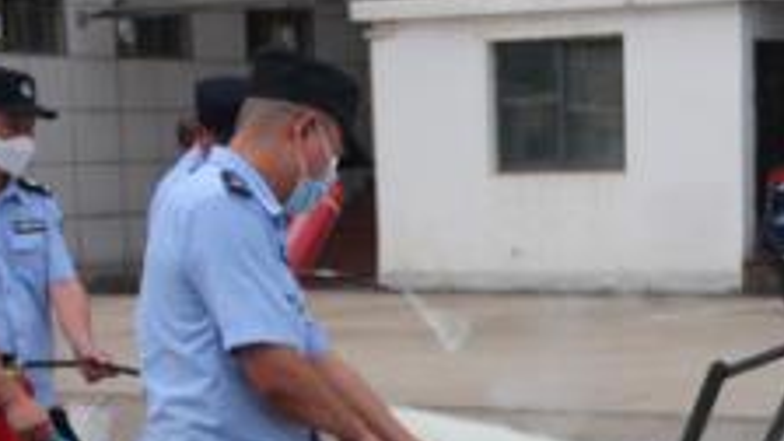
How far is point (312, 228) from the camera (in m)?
5.850
